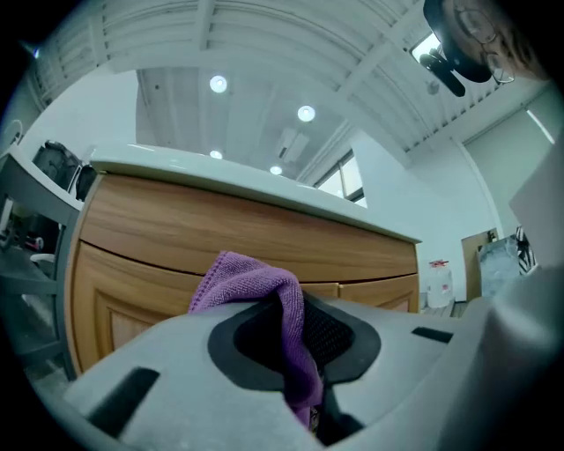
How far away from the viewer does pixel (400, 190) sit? 221.9cm
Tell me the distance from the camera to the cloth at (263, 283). 8.4cm
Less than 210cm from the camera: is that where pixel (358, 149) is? no
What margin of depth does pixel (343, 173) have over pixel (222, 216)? 434.9cm
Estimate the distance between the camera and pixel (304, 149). 506.1cm
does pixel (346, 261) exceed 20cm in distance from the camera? no
